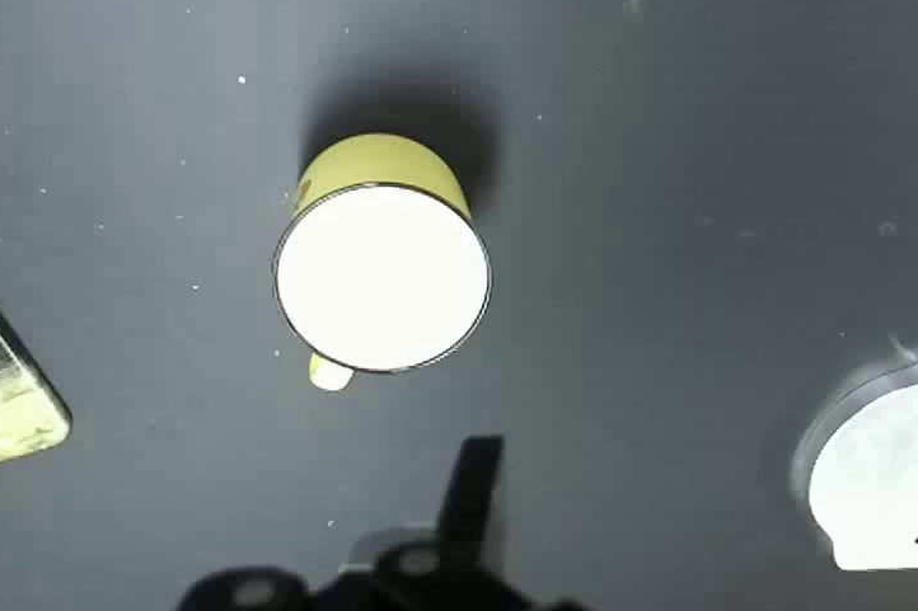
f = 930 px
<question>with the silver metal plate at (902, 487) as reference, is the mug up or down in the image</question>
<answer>up</answer>
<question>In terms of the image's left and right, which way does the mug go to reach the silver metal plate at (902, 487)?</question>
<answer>right</answer>
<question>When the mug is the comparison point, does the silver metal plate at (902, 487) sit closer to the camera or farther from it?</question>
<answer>farther</answer>
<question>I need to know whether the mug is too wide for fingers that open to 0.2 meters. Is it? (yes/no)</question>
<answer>no</answer>
